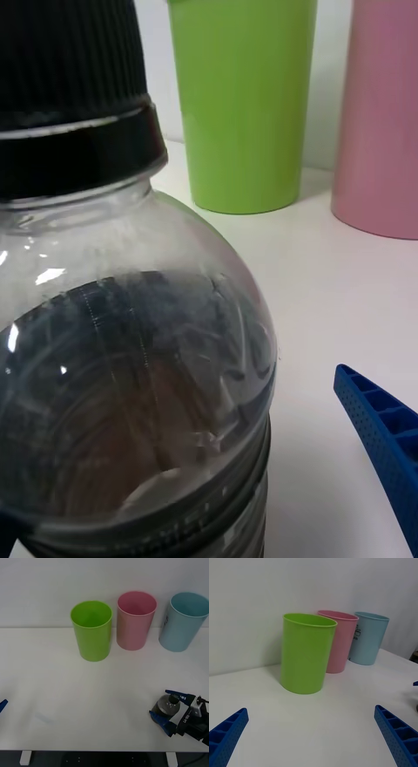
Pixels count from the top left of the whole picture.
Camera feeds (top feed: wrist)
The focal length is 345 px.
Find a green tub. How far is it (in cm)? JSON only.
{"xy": [244, 99], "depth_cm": 34.8}
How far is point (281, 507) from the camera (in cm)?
15.3
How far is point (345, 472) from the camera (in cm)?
16.4
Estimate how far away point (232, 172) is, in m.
0.393
